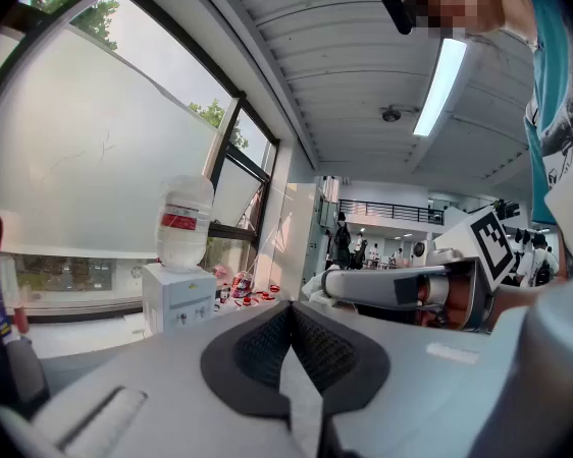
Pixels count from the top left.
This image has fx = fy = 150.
Operator: Which is nearer to the camera, would you say: pixel (398,103) or pixel (363,136)?
Robot: pixel (398,103)
Operator: Say which is nearer to the lens: pixel (363,144) or pixel (419,194).
Robot: pixel (363,144)
Operator: Which is the closer of the two, pixel (353,131) or pixel (425,227)?
Robot: pixel (353,131)
Operator: What's the range from the camera to pixel (232,202)?
Robot: about 1.68 metres
